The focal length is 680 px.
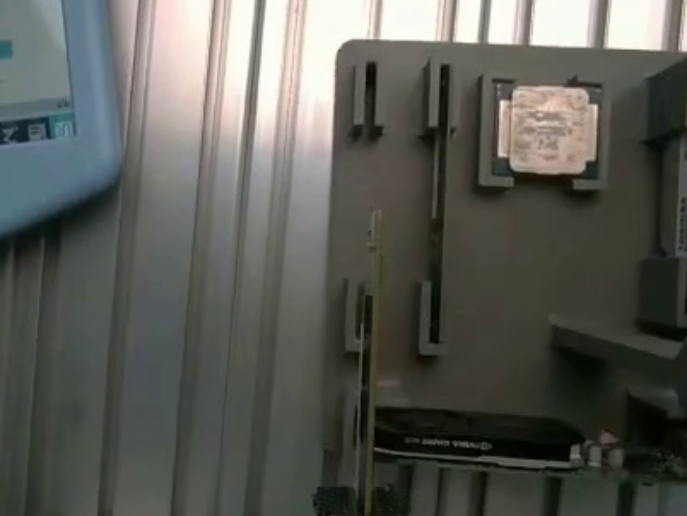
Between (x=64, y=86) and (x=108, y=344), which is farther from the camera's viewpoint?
(x=108, y=344)

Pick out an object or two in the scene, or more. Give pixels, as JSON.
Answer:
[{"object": "ram", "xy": [373, 320]}]

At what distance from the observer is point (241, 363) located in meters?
0.352

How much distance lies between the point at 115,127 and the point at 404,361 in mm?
185

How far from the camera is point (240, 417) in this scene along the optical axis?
0.352 metres

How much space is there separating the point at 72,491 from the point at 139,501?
3.6 centimetres

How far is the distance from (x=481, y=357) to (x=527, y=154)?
0.347 ft

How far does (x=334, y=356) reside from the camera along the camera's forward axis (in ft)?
1.147

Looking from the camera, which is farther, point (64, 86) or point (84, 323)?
point (84, 323)

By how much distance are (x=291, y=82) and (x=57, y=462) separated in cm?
23.7

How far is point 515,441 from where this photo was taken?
28.1 centimetres

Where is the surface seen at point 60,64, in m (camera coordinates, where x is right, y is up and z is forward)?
(-0.136, 0.093, 0.319)

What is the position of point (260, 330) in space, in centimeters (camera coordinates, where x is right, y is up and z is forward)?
(-4.4, -3.8, 35.2)

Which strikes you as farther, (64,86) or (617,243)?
(617,243)

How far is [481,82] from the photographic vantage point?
346 millimetres

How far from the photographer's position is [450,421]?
0.298m

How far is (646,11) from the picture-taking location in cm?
36.4

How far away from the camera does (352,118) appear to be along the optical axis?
0.340m
